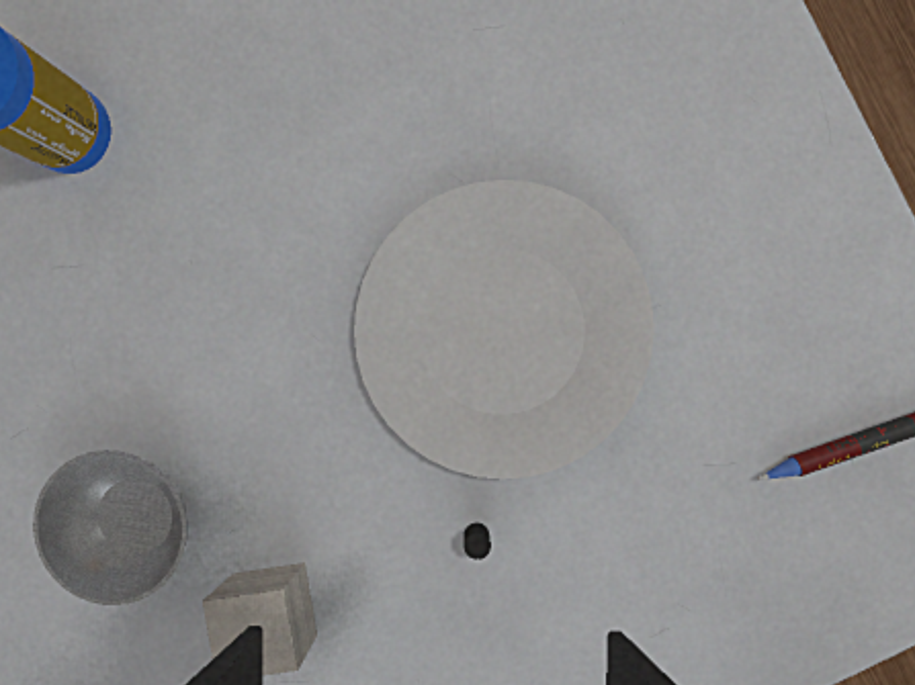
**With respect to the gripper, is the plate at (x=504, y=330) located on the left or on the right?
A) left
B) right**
B

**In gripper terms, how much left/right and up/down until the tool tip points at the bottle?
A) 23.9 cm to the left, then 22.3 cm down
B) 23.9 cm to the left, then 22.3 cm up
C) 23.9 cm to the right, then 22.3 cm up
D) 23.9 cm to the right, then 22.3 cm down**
B

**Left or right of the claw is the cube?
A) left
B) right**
A

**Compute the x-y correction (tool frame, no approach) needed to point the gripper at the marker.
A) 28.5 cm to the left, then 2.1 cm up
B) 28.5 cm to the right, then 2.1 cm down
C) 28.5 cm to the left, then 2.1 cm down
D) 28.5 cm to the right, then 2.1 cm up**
D

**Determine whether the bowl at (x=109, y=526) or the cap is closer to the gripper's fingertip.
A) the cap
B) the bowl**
A

